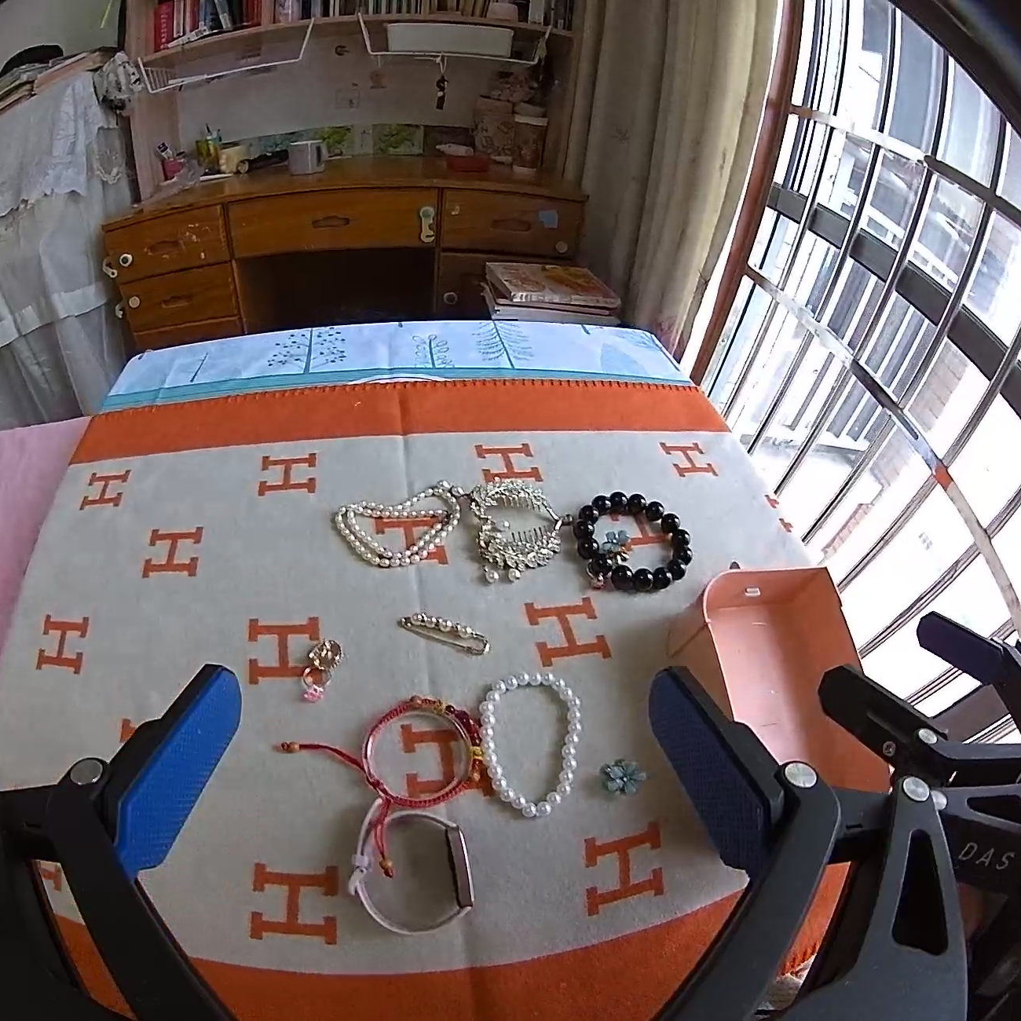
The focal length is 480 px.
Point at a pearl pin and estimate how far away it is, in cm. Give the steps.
Pixel: (444, 633)
Edge pixels: (403, 616), (489, 647)
Size in pixels = √((489 − 403)² + (647 − 616)²) = 91 px
Actual size ≈ 5.5 cm
Depth = focal length × actual size / size in pixels = 480 × 5.5 / 91 = 29.0 cm
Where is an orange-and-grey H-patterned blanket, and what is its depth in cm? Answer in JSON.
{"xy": [192, 503], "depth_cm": 34.0}
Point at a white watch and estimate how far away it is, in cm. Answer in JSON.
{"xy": [424, 872], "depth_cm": 19.9}
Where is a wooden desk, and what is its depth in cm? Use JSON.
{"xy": [349, 228], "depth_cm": 93.5}
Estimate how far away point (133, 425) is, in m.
0.399
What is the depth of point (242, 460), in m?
0.370
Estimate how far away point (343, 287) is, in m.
1.243
